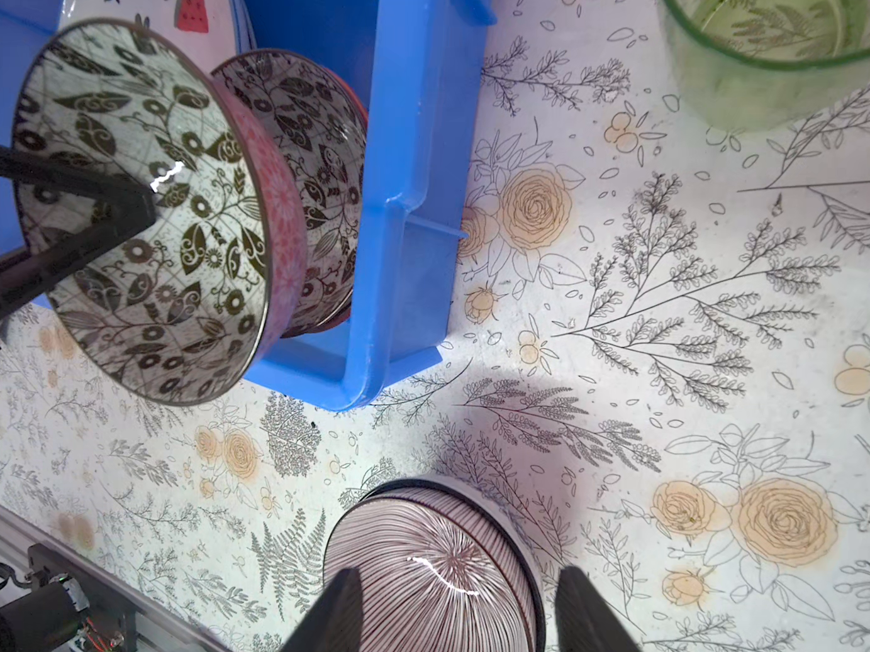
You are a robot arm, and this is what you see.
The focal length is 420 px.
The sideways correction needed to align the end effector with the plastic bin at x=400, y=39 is 1.7 centimeters left.
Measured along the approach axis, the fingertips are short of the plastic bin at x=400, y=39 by 10.6 centimeters.
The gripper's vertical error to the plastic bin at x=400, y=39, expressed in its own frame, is 11.1 centimeters up.
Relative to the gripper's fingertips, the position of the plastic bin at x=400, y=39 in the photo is higher.
